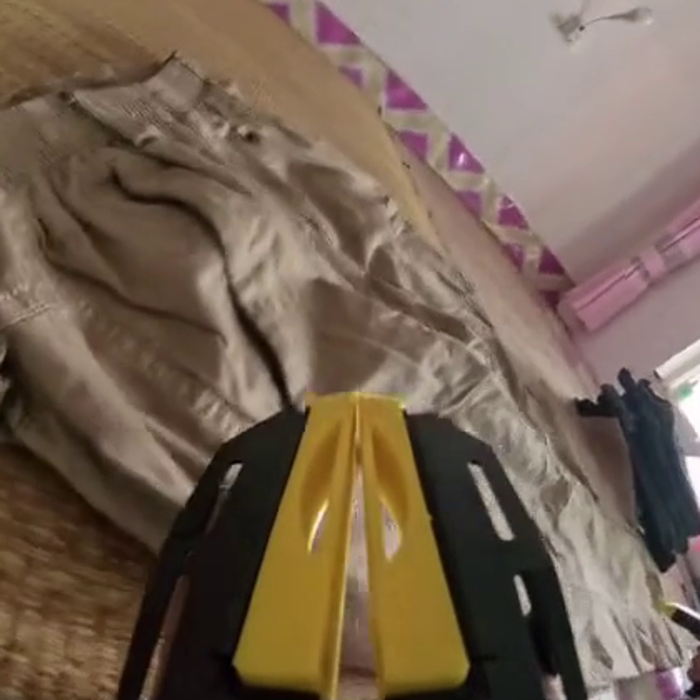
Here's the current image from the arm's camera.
Can you tell me which is farther away, the spot at 52,489 or the spot at 399,327? Reply in plain English.
Answer:
The spot at 399,327 is further.
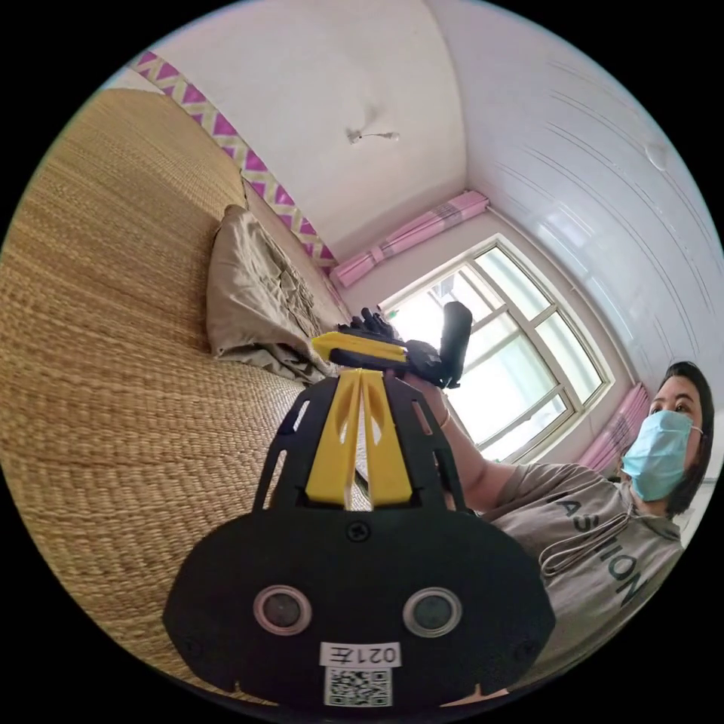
Can you tell me which is farther away, the spot at 509,404 or the spot at 298,193? Reply in plain English.
Answer:
The spot at 509,404 is further.
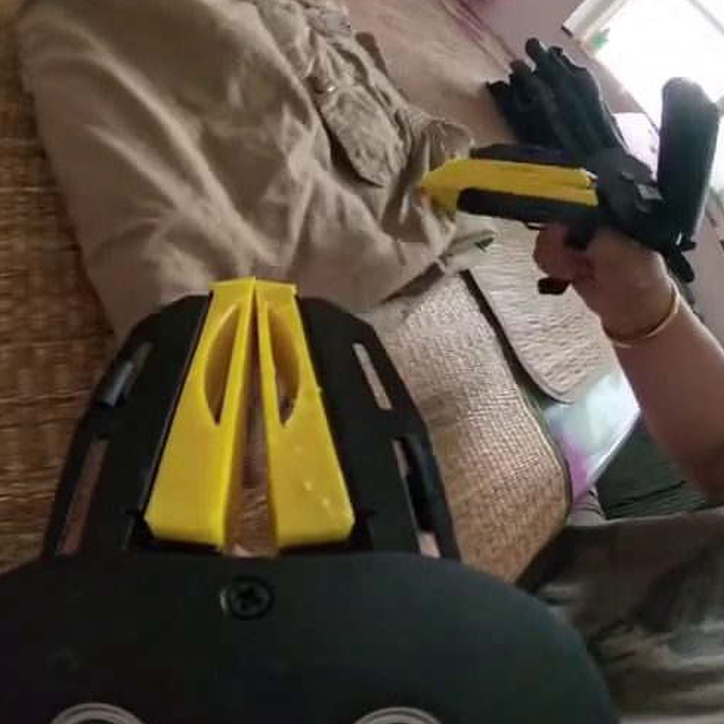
Can you tell me which is farther away, the spot at 504,3 or the spot at 9,52? Reply in plain English.
Answer:
The spot at 504,3 is further.
